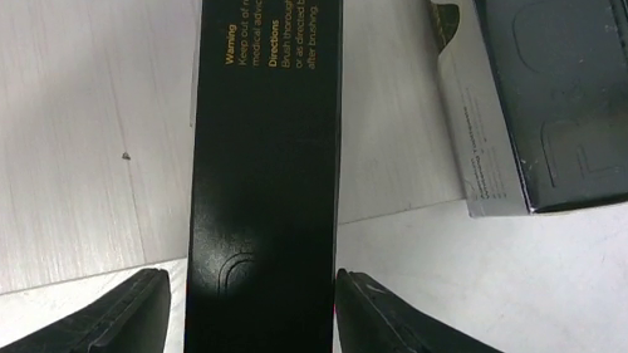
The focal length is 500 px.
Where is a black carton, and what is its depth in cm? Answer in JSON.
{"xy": [259, 303], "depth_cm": 12.7}
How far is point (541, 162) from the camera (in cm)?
13.7
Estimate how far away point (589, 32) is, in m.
0.139
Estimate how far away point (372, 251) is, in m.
0.180
